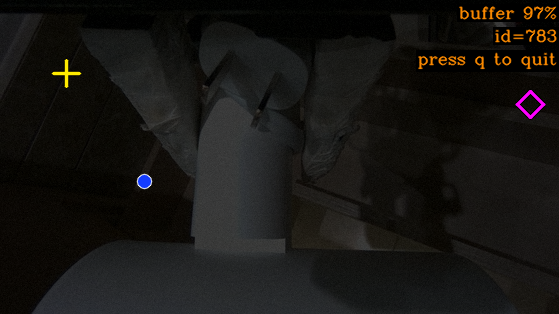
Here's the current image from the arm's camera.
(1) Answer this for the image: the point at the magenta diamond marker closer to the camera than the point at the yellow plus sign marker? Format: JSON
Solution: {"result": true}
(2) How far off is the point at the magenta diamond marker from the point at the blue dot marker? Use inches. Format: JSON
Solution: {"result_in": 22.9}
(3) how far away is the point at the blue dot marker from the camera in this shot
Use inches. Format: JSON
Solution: {"result_in": 20.8}
